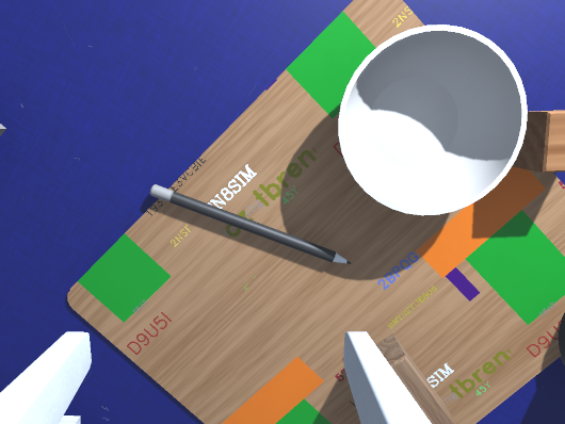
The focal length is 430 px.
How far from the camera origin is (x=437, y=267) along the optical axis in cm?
29.1

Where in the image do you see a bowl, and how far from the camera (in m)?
(433,119), 0.266 m

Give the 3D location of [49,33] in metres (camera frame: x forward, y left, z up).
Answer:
(0.252, 0.141, 0.108)

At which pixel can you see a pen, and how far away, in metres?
(245, 224), 0.272 metres

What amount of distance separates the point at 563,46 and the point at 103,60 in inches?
11.01

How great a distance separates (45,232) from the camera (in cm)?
27.9

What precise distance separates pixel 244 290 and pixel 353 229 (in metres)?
0.08

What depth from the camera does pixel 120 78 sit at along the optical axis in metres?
0.26

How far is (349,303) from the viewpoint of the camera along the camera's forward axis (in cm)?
29.5

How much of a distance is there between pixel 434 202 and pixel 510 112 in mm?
64

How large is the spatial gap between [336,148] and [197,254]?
0.11 m

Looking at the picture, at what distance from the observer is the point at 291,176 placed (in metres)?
0.27

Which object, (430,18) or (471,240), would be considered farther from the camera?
(471,240)

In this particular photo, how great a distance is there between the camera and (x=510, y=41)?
0.26 m

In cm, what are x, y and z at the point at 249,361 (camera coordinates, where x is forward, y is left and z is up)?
(30.2, 2.3, -10.4)

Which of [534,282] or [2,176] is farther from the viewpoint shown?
[534,282]

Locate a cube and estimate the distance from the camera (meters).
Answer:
(563, 141), 0.242 meters

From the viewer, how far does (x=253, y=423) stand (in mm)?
312

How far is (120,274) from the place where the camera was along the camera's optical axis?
0.933 feet
